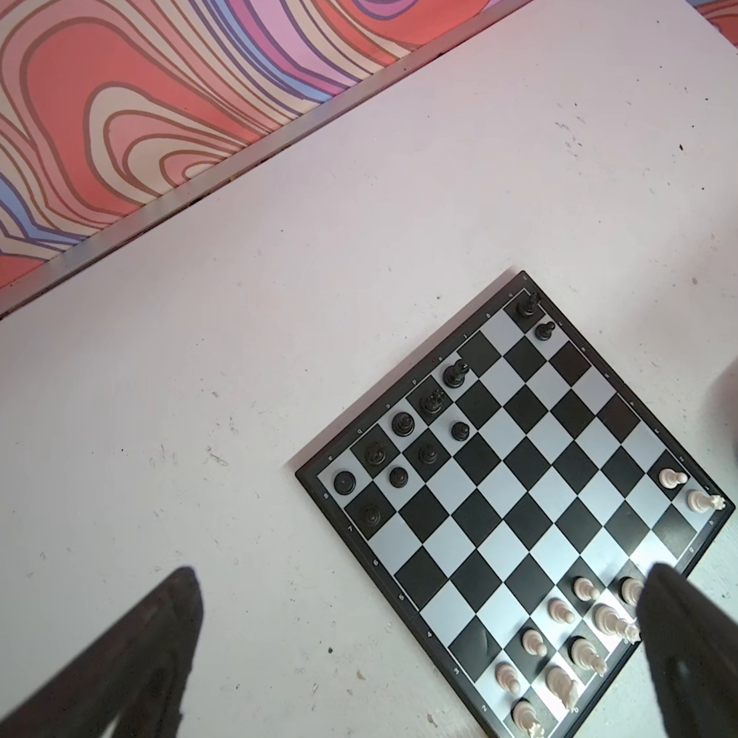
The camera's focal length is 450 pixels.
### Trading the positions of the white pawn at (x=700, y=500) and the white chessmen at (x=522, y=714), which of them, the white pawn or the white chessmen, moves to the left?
The white pawn.

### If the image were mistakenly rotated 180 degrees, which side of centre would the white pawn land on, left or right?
Left.

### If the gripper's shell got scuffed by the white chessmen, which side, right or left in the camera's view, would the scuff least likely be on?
Left.

